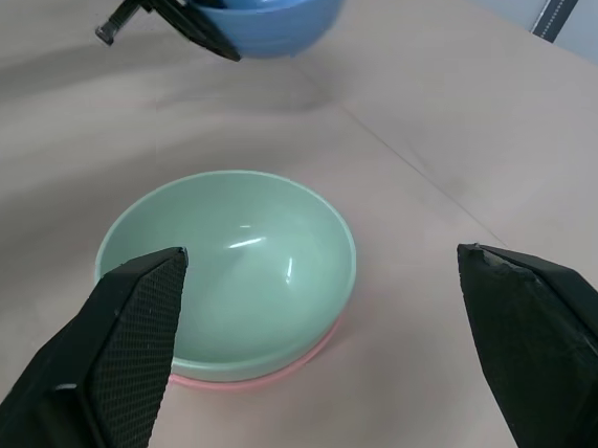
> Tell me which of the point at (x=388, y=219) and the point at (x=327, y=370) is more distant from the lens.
Looks like the point at (x=388, y=219).
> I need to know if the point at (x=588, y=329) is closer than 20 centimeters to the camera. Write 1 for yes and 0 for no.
1
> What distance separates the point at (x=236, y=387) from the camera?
I'd estimate 22.0 centimeters.
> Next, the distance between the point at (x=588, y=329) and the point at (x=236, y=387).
Somewhere around 18.8 centimeters.
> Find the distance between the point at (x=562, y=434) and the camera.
That's 6.5 centimeters.
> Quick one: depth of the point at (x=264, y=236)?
Somewhere near 27.3 centimeters.
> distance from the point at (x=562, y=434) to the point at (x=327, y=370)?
~17.7 centimeters
